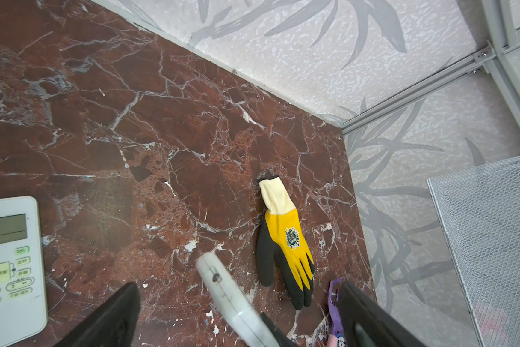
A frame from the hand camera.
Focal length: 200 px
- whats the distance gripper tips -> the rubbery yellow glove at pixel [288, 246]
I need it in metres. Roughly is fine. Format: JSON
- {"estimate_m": 0.33}
